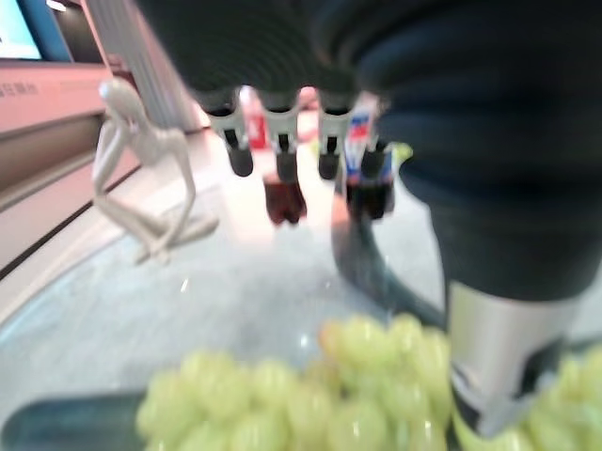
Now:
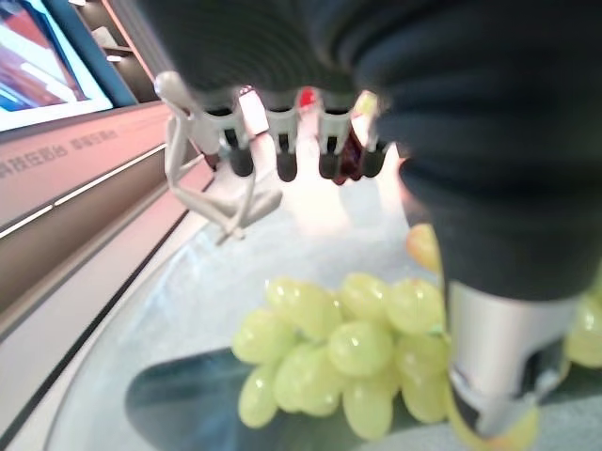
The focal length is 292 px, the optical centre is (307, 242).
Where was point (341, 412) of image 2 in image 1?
out of view
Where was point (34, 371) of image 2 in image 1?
out of view
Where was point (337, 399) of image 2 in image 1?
out of view
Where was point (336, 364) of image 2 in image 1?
out of view
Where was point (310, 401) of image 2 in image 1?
out of view
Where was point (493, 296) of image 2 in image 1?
on the gripper
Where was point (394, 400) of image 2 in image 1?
out of view
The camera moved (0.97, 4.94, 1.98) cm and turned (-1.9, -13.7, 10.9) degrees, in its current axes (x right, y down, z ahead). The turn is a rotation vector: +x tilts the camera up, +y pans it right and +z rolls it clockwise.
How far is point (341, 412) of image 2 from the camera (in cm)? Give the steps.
Same point in image 1: out of view, so can't triangulate
Estimated depth ≈ 13.6 cm
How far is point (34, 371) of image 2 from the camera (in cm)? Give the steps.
Same point in image 1: out of view, so can't triangulate
Estimated depth ≈ 93.7 cm
